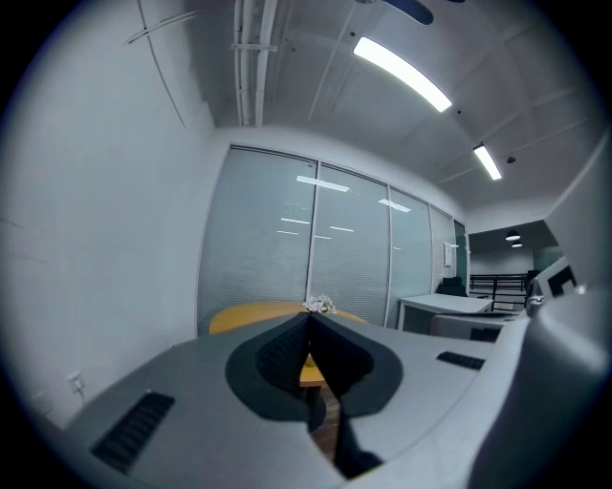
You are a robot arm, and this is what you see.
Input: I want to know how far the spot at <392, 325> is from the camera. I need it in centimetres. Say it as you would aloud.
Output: One hundred sixty-six centimetres
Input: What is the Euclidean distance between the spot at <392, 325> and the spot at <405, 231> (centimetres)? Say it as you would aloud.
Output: One hundred thirty-four centimetres
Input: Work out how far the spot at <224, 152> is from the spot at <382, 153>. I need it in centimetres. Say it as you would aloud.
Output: Two hundred twenty-one centimetres
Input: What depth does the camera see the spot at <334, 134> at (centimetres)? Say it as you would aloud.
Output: One hundred sixty-six centimetres
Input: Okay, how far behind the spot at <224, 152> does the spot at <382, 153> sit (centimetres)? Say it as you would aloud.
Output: Sixty-five centimetres
